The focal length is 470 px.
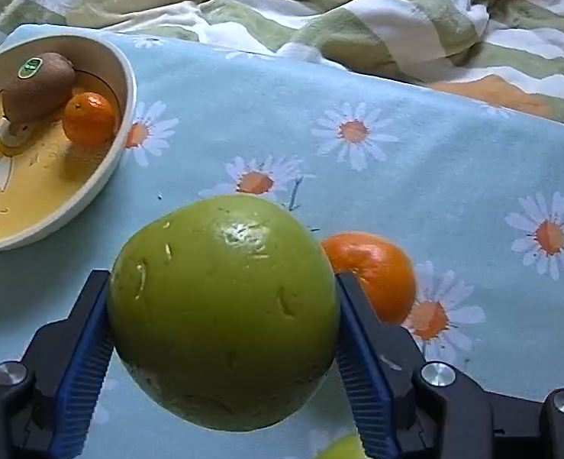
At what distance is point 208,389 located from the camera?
0.296 ft

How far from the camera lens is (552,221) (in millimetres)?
263

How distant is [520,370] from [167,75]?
0.317 m

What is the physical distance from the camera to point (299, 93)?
0.323m

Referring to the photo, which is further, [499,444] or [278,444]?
[278,444]

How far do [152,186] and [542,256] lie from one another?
25.0cm

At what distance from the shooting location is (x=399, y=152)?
0.295 m

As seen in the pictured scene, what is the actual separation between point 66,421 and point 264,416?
0.044 meters

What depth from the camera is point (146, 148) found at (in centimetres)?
31.0

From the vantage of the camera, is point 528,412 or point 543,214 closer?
point 528,412

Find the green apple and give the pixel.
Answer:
(223, 312)

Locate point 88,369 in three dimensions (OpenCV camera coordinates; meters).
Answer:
(-0.038, 0.030, 0.088)

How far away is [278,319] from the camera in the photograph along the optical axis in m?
0.089

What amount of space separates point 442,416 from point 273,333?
36 mm

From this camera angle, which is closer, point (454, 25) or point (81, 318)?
point (81, 318)

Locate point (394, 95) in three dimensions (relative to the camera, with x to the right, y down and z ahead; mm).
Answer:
(82, -93, 317)

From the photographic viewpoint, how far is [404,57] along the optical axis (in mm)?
525

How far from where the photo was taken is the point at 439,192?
0.916 ft
